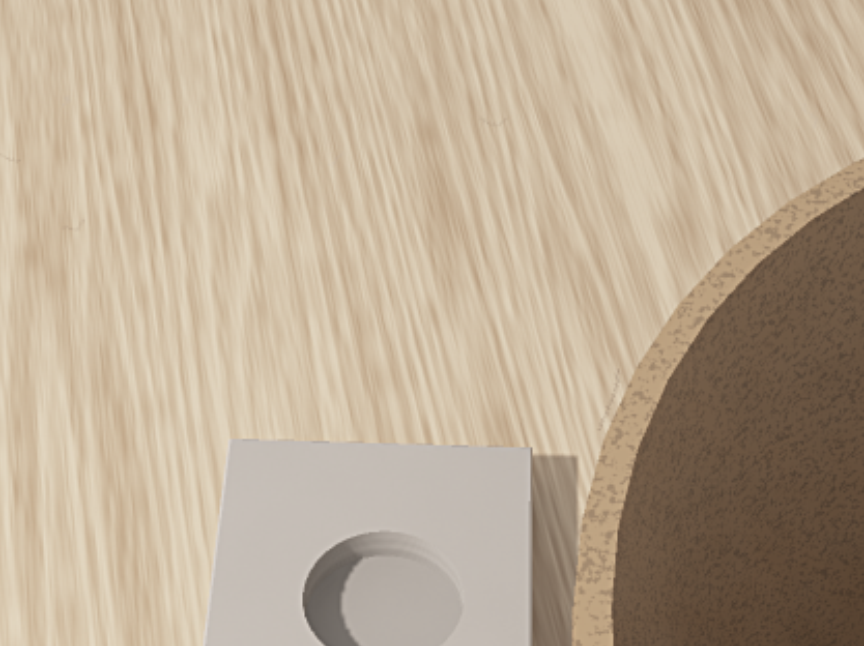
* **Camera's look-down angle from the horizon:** 49 deg
